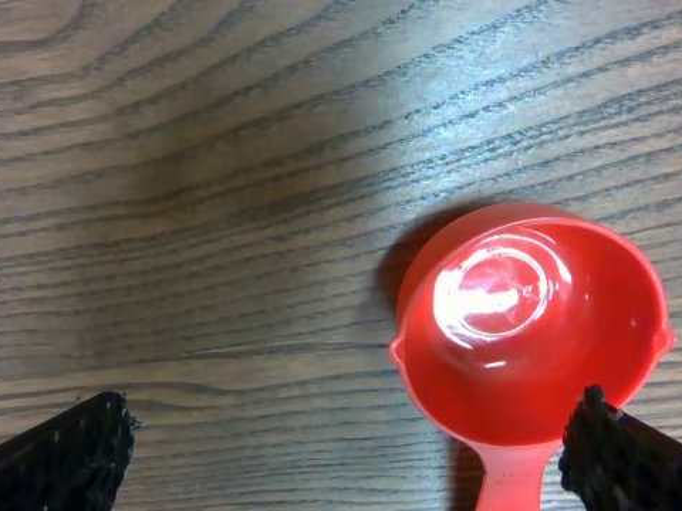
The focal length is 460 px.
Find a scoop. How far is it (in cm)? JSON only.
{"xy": [533, 307], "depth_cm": 13.7}
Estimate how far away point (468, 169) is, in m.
0.131
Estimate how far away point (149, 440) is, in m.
0.153
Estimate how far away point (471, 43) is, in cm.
12.3
